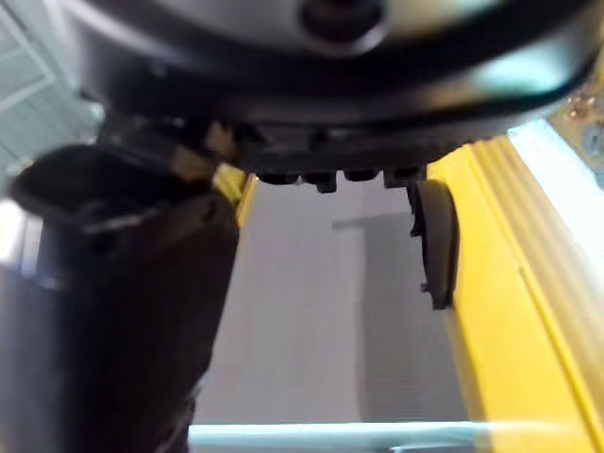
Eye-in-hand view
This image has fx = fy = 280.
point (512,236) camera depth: 8 inches
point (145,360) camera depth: 2 inches
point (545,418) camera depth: 8 inches
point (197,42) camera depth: 2 inches
